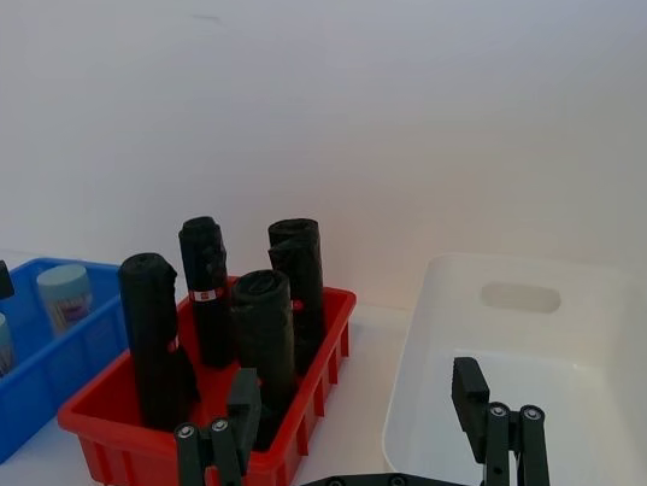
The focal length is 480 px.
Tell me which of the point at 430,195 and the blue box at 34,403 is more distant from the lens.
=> The point at 430,195 is more distant.
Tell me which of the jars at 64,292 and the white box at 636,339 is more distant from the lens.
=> The jars is more distant.
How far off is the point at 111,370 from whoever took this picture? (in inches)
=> Maybe 16.1 inches.
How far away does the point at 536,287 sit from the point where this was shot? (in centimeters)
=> The depth is 47.7 centimeters.
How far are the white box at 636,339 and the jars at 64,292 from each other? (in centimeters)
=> Just about 57.3 centimeters.
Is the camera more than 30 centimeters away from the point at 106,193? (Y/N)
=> Y.
